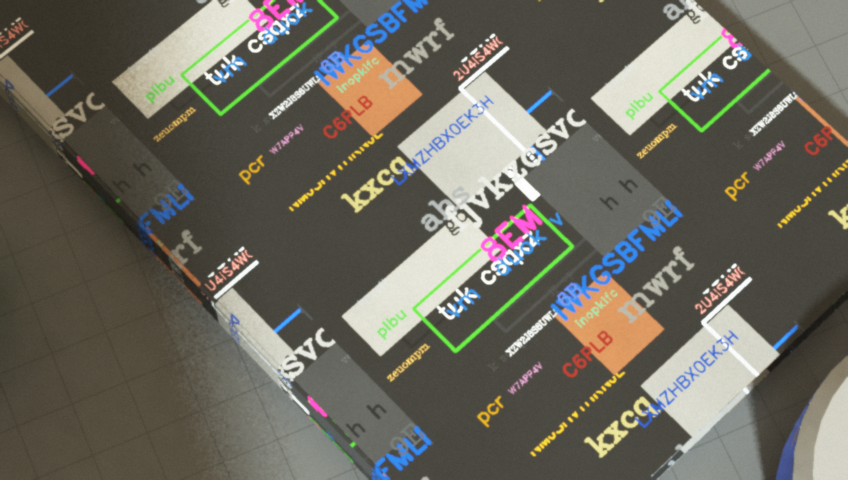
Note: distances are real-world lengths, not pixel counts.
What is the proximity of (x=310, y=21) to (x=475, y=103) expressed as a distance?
4.9 cm

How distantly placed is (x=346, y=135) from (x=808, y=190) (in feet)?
0.394

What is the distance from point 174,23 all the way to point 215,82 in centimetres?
2.1

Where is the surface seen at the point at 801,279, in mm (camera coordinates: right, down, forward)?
(96, 10, 558)

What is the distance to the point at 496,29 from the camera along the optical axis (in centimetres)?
58.1

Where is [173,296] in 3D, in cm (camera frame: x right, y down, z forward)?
(-6.5, 1.5, 56.9)

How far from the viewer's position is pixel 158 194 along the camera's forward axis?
1.845ft

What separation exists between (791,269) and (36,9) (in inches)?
8.21

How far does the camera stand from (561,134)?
0.571 meters

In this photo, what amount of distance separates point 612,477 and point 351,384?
0.068 m

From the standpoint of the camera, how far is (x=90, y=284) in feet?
1.870

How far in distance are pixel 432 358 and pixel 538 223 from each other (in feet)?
0.149

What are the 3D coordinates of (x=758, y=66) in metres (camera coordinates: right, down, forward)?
(0.088, -0.046, 0.579)

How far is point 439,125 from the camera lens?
571mm

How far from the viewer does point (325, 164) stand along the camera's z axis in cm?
56.6

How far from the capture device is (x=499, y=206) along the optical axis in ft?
1.848

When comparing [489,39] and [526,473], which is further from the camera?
[489,39]

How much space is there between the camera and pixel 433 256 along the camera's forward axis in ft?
1.830

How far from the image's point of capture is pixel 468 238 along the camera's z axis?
1.837ft

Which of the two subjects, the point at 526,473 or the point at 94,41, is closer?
the point at 526,473
